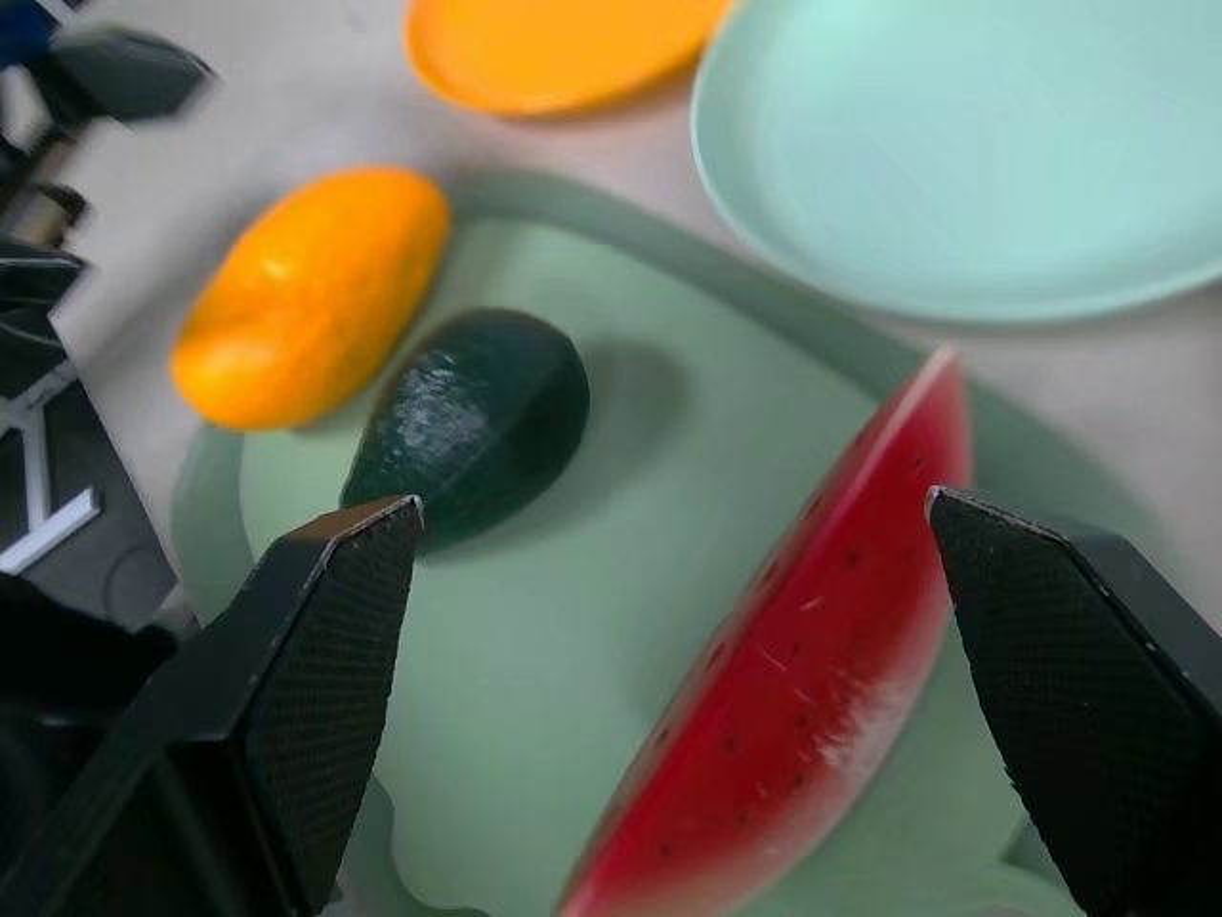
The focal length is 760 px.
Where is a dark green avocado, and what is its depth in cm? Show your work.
Location: (478, 425)
Edges: (392, 382), (554, 480)
Size in the image = sqrt((554 - 392)^2 + (480 - 382)^2) = 189 px
Actual size: about 5.3 cm
Distance = focal length * actual size / size in the image = 760 * 5.3 / 189 = 21.3 cm
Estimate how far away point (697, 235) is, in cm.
25.2
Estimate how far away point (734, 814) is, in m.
0.138
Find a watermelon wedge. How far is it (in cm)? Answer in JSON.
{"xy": [829, 698], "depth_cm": 14.5}
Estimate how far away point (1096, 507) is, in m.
0.175
